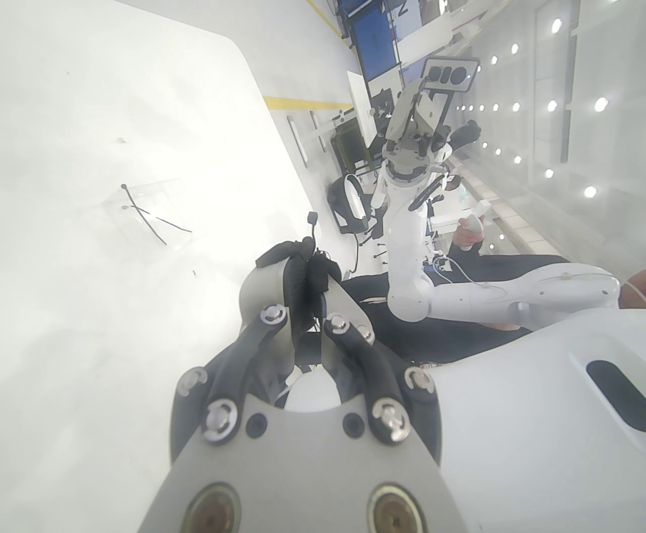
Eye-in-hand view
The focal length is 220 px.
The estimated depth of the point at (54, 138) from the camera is 258 mm.
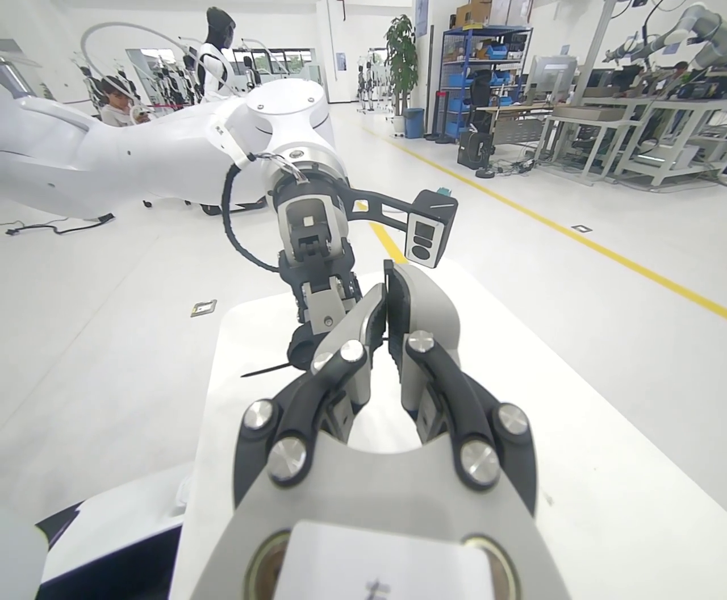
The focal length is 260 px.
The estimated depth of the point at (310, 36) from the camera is 5344 mm.
